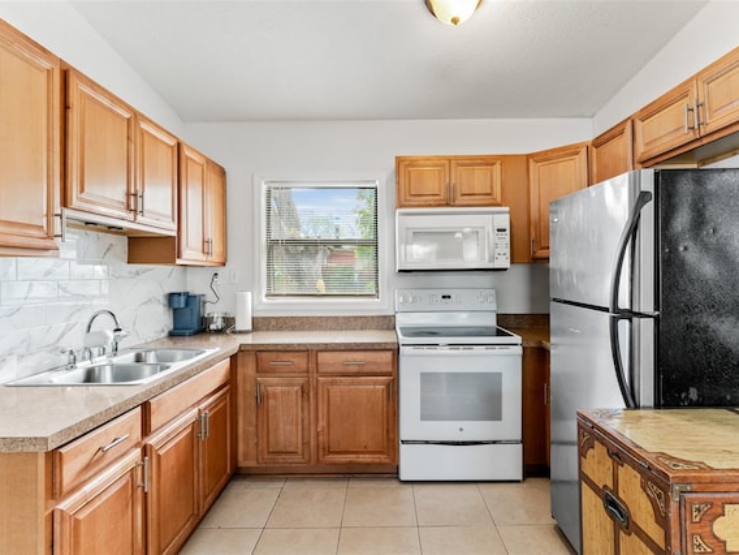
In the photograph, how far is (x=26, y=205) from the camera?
1460 millimetres

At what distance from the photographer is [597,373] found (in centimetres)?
179

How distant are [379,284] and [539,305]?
4.03ft

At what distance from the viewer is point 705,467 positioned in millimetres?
1024

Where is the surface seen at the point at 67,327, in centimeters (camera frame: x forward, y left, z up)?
(208, 142, -24)

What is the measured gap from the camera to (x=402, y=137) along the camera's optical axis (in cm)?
332

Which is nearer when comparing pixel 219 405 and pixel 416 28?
pixel 416 28

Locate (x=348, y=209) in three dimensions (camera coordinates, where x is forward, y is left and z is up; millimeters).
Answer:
(3398, 164, 532)

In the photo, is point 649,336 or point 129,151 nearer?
point 649,336

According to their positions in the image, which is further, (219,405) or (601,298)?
(219,405)

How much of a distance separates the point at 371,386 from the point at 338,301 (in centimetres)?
82

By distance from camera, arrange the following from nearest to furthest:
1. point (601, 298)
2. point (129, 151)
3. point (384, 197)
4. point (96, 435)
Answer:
point (96, 435), point (601, 298), point (129, 151), point (384, 197)

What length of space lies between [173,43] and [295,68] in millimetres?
643

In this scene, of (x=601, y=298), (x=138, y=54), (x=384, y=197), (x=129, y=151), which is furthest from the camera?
(x=384, y=197)

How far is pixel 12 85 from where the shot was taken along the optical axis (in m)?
1.41

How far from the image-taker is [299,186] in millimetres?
3397

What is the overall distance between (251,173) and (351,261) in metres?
1.02

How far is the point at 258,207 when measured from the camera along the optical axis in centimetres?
336

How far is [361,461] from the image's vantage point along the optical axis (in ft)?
9.01

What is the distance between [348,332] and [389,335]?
333 millimetres

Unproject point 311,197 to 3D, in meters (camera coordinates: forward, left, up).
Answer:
(3.41, 0.45, 0.62)

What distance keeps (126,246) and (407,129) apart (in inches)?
82.5

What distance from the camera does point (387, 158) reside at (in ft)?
10.9
